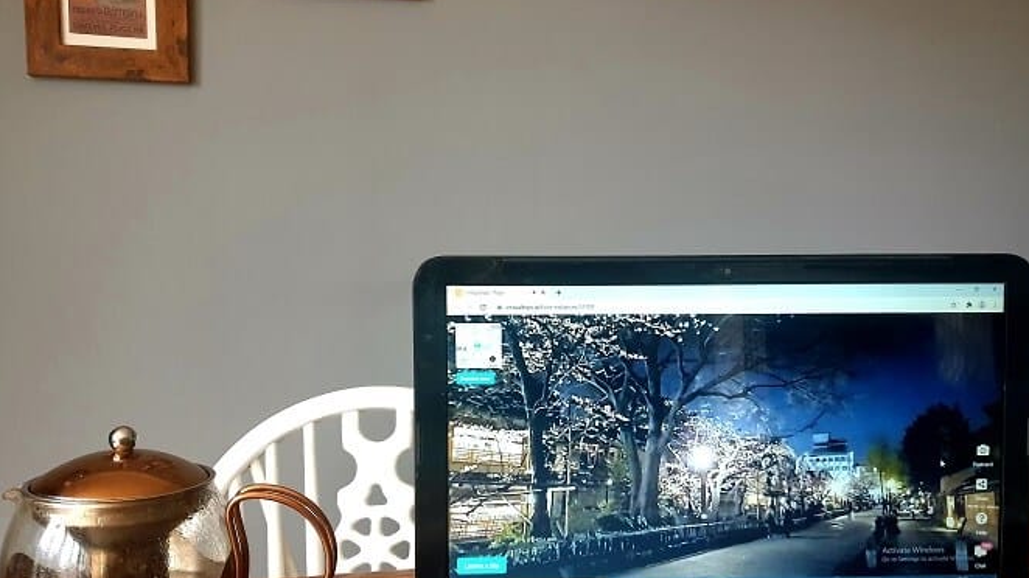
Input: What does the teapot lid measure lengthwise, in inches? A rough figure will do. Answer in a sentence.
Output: Measured end to end, the teapot lid is approximately 4 in.
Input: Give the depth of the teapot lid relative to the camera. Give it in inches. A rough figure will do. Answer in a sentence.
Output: In camera coordinates, the teapot lid has a depth of 34 in.
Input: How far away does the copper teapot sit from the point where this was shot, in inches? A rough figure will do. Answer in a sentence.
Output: In camera coordinates, the copper teapot has a depth of 33 in.
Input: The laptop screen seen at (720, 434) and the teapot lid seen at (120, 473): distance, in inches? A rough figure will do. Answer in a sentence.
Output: The distance from the laptop screen seen at (720, 434) to the teapot lid seen at (120, 473) is 14 in.
